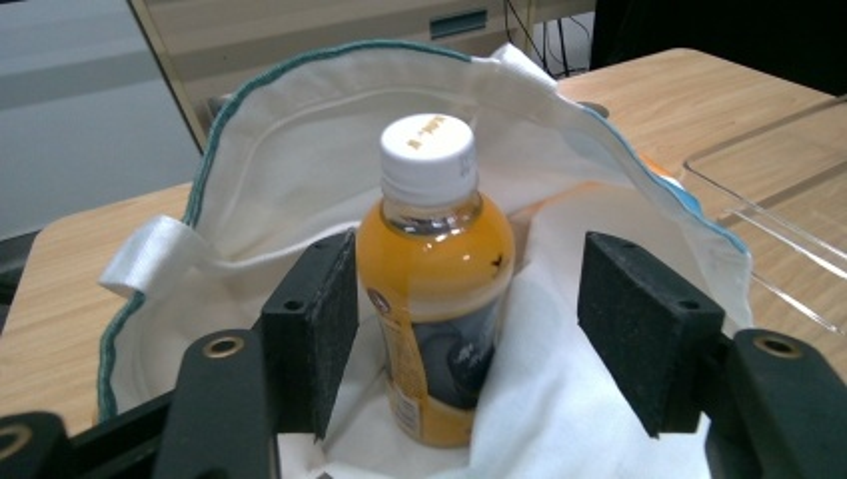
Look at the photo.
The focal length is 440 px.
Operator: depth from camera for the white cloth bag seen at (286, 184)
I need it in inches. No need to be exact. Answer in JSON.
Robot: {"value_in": 8}
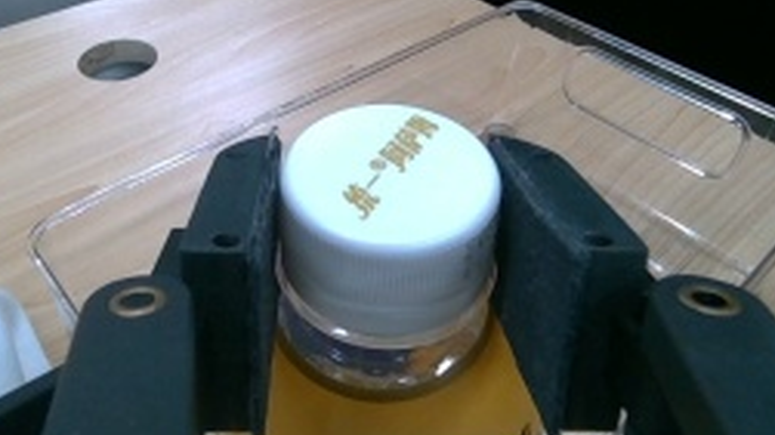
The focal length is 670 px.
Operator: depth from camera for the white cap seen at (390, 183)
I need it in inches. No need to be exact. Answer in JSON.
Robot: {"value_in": 3}
